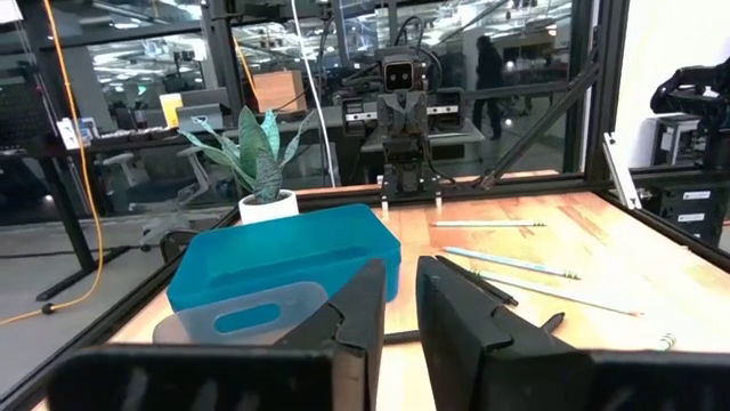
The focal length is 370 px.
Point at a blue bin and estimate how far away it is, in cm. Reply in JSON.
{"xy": [315, 246], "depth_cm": 57.1}
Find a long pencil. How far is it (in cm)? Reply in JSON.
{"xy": [522, 284], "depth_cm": 43.6}
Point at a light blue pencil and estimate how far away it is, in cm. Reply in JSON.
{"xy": [503, 260], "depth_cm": 49.6}
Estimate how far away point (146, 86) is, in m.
2.90
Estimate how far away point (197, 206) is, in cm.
322.8
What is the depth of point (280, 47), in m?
2.38
